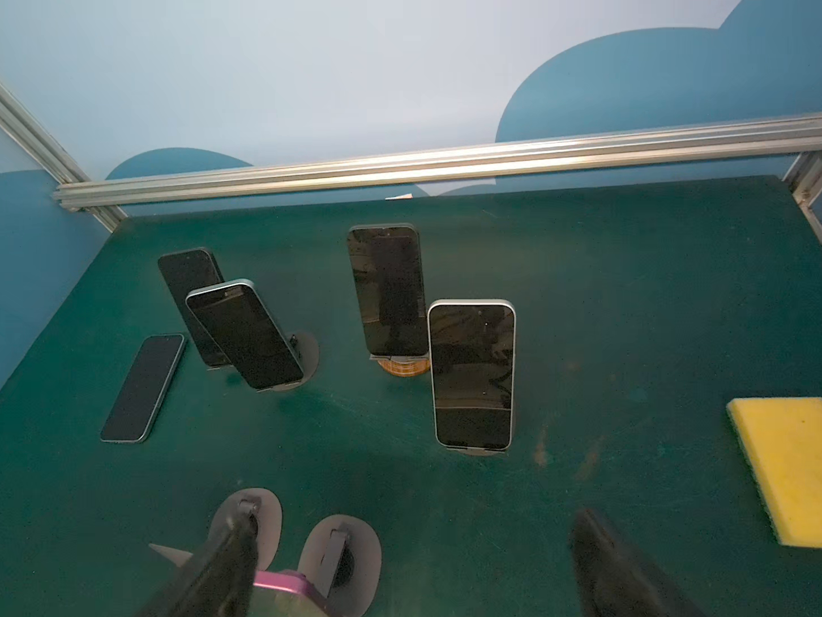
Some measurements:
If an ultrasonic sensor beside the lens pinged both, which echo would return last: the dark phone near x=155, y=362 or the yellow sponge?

the dark phone

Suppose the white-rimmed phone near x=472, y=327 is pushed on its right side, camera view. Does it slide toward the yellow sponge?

no

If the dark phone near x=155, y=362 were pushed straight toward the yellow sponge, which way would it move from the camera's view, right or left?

right

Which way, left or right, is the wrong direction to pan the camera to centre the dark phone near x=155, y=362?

right

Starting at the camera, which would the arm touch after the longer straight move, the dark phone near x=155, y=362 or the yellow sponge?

the dark phone

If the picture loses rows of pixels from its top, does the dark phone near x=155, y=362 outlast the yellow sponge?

no

